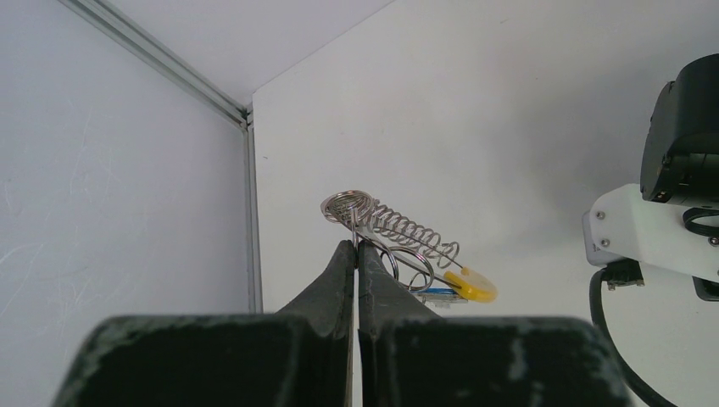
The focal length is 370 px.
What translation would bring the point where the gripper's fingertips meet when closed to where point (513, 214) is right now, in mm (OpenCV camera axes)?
(165, -8, 244)

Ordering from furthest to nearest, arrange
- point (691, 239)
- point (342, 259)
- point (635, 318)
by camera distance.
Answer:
point (635, 318)
point (691, 239)
point (342, 259)

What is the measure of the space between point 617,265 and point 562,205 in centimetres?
14.9

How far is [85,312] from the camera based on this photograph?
15.13 inches

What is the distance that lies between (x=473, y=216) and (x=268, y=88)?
0.491 m

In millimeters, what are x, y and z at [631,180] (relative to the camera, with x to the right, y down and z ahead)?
(260, -26, 350)

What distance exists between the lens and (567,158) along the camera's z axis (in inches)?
15.21

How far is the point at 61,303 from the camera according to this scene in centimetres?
36.8

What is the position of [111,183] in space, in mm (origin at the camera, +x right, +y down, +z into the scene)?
(-323, -30, 467)

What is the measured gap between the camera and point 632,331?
30.8cm

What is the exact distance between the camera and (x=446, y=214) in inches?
16.99

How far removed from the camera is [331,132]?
0.578 m

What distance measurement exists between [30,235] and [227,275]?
0.256 metres

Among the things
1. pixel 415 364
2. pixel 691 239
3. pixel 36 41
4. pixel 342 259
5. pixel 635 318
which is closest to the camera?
pixel 415 364

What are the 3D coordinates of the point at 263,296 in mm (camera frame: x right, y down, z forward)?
(-142, 129, 525)

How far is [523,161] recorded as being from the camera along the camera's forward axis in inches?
16.13

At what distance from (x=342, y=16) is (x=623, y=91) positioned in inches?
17.66

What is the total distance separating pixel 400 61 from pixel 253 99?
1.045 ft

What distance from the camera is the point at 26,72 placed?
0.427 meters

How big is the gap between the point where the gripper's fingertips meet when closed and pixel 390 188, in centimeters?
34.0

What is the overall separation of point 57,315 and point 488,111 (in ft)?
1.719

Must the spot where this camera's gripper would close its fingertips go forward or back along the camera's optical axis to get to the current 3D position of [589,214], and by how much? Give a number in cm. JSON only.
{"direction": "forward", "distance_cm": 10.6}

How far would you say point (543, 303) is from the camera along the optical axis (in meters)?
0.348

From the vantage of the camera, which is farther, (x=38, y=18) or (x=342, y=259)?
(x=38, y=18)

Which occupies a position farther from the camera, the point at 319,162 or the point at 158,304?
the point at 319,162

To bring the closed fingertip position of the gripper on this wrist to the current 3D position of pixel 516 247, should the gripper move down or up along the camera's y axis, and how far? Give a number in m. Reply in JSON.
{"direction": "down", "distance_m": 0.025}

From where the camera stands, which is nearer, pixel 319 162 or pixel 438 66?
pixel 438 66
